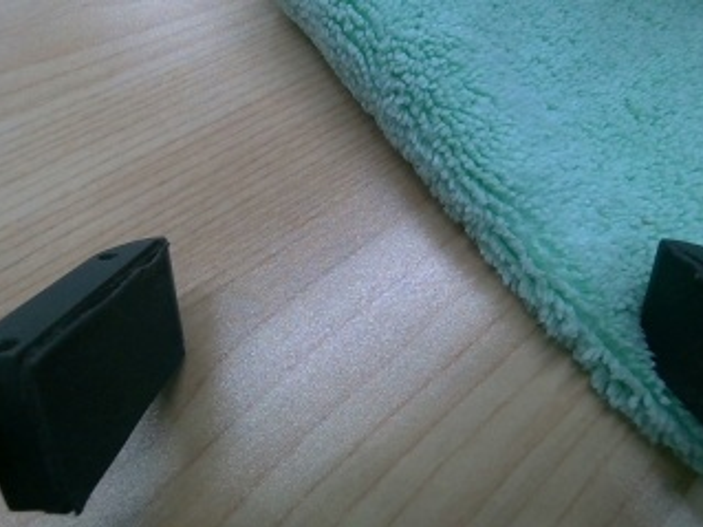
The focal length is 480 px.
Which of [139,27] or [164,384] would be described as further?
[139,27]

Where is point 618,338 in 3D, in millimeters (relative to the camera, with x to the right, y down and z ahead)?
(46, 13, 80)

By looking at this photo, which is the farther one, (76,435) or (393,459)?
(393,459)

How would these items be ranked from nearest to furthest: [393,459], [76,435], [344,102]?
1. [76,435]
2. [393,459]
3. [344,102]

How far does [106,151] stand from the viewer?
11.7 centimetres

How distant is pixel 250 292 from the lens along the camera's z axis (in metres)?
0.102

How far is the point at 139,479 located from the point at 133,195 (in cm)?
6.1

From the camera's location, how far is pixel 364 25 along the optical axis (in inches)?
3.93

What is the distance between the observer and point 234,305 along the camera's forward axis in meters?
0.101

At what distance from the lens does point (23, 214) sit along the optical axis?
11.1 cm

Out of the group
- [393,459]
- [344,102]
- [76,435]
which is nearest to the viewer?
[76,435]

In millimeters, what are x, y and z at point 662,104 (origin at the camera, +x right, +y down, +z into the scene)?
(70, -36, 103)

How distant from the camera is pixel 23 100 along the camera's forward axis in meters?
0.124

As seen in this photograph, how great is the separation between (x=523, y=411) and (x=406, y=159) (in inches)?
2.42

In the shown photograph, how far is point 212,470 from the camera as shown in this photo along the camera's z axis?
3.48 inches

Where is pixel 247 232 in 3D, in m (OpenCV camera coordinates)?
(-0.023, -0.007, 0.108)

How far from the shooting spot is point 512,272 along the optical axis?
0.093 metres

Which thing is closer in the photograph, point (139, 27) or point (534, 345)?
point (534, 345)

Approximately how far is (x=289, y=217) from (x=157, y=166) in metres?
0.035

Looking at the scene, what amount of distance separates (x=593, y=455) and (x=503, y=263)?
40 millimetres

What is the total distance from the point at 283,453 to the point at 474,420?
0.037m

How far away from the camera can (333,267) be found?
104 millimetres

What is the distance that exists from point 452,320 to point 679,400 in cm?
4.2
